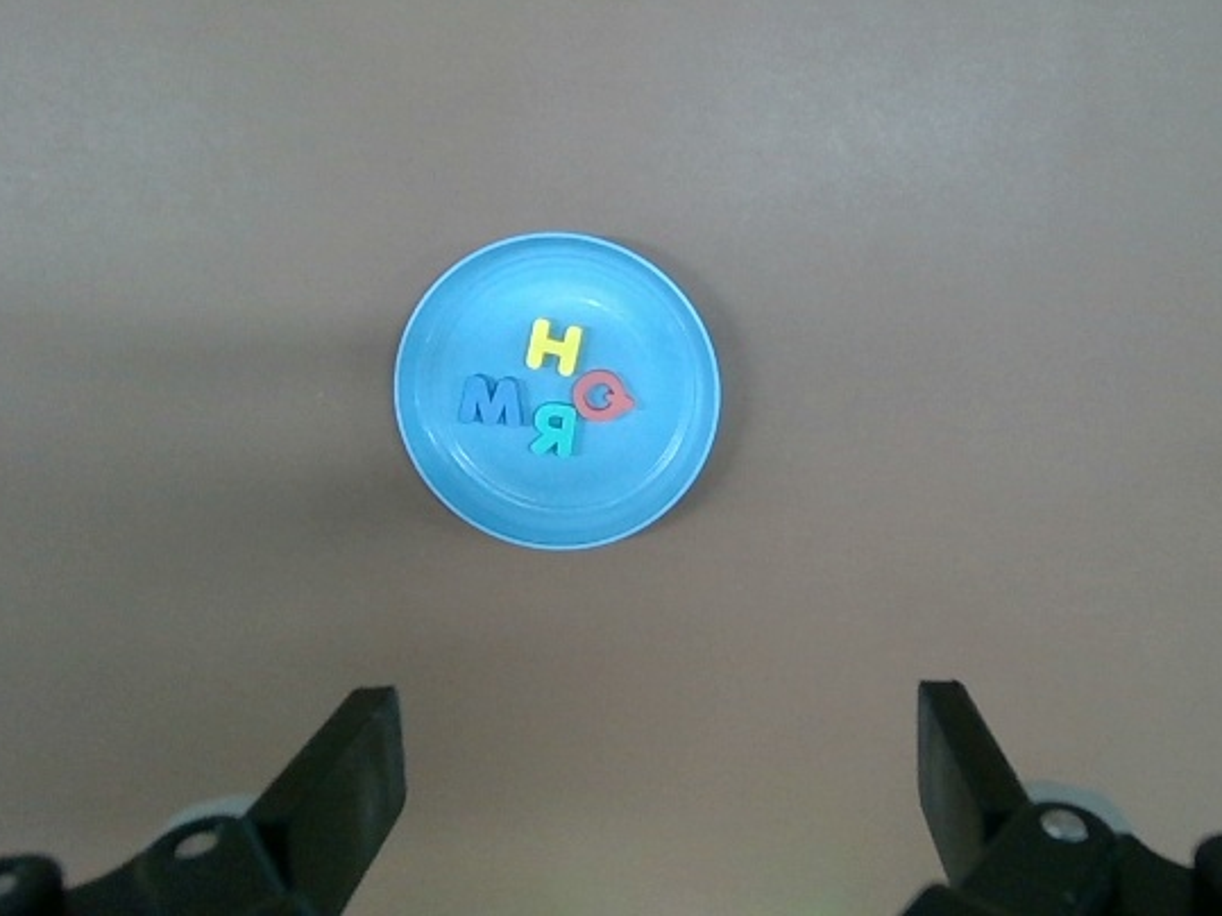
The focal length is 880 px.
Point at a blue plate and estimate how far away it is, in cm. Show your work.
Pixel: (556, 393)
Opposite edges: (395, 392), (719, 392)
Size in pixels = 719 − 395 = 324 px
True size ≈ 19.6 cm
Depth = focal length × true size ÷ size in pixels = 880 × 19.6 ÷ 324 = 53.2 cm
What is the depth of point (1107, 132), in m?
0.532
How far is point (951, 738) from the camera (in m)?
0.126
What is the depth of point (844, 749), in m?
0.604
